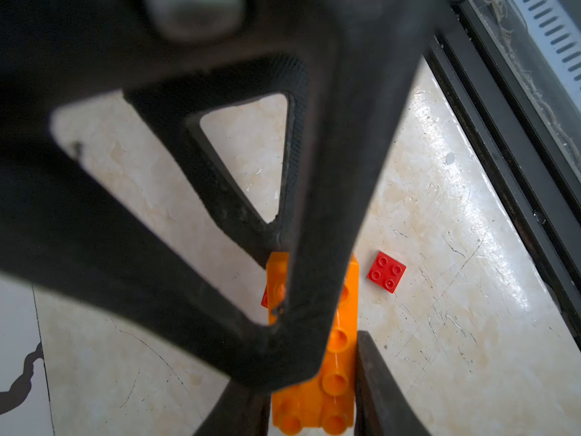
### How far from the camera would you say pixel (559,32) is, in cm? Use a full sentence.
Seen from the camera, pixel (559,32) lies at a depth of 23.1 cm.

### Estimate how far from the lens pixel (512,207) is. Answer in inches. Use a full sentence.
In this image, the depth of pixel (512,207) is roughly 9.6 in.

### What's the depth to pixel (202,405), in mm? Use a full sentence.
Along the camera's viewing axis, pixel (202,405) is 343 mm out.

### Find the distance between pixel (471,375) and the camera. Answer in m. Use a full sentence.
Relative to the camera, pixel (471,375) sits at a depth of 0.245 m.

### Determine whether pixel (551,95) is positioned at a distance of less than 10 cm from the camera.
no

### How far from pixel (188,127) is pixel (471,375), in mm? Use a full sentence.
Pixel (188,127) lies at a distance from pixel (471,375) of about 331 mm.

